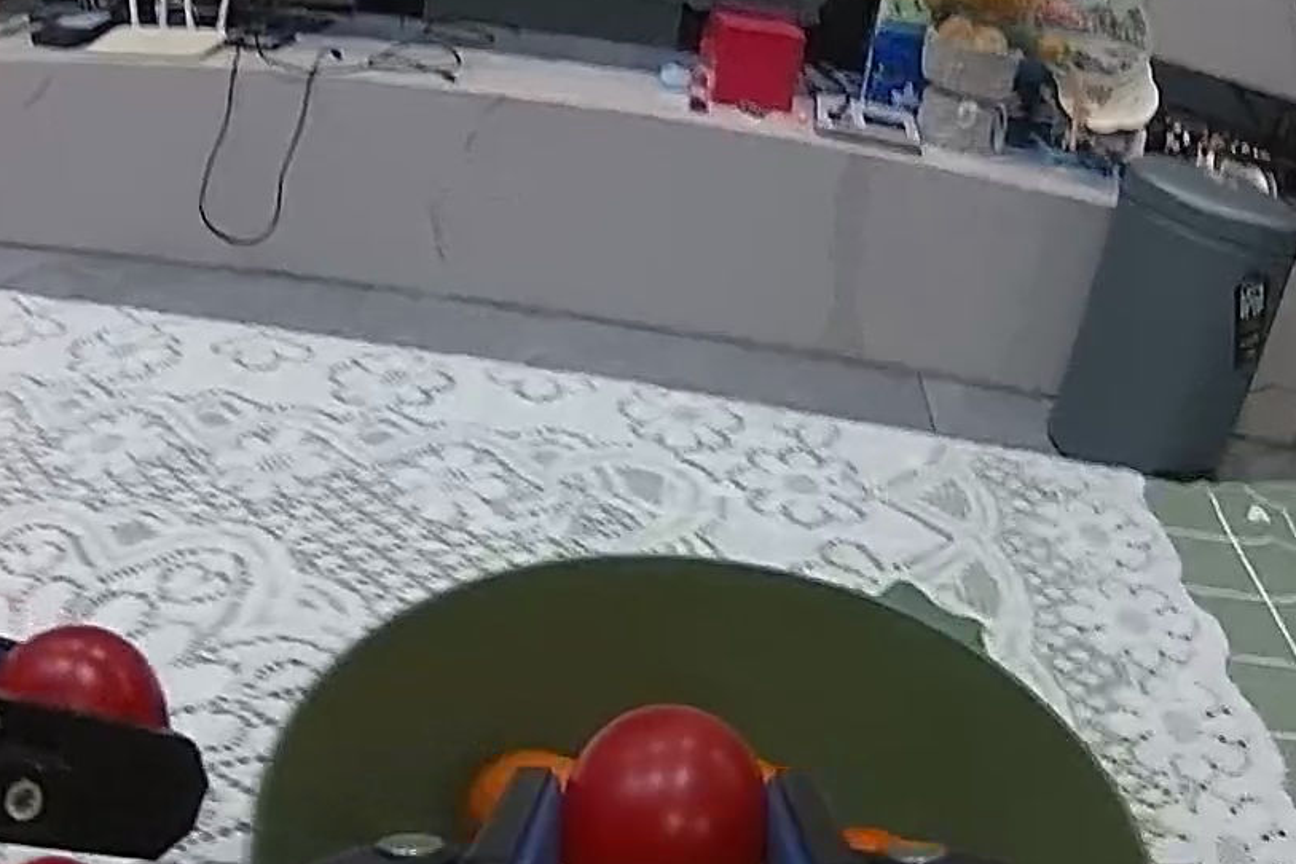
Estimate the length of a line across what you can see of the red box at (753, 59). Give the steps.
Real size ≈ 14.2 cm
Edges: (701, 53), (803, 66)
Apparent size = sqrt((803 - 701)^2 + (66 - 53)^2) = 103 px
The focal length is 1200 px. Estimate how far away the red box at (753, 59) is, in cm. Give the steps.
Distance from the camera = focal length * real size / apparent size = 1200 * 14.2 / 103 = 165.4 cm
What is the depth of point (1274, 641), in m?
0.474
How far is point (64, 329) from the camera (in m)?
0.559
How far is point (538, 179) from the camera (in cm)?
155.2
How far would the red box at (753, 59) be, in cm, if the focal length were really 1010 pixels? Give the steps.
Distance from the camera = focal length * real size / apparent size = 1010 * 14.2 / 103 = 139.2 cm
